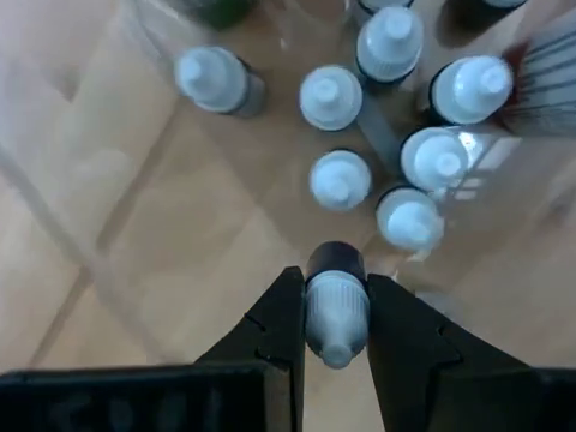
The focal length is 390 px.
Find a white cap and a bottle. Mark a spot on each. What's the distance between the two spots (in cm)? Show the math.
White cap: pixel (339, 300), depth ≈ 8.9 cm
Bottle: pixel (216, 78), depth ≈ 10.5 cm
Difference in the image plane ≈ 6.5 cm
Depth difference = 10.5 − 8.9 = 1.6 cm
Total distance = √(difference in the image plane² + depth difference²) = √(6.5² + 1.6²) = 6.7 cm
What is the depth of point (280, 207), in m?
0.157
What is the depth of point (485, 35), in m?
0.134
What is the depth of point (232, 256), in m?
0.164
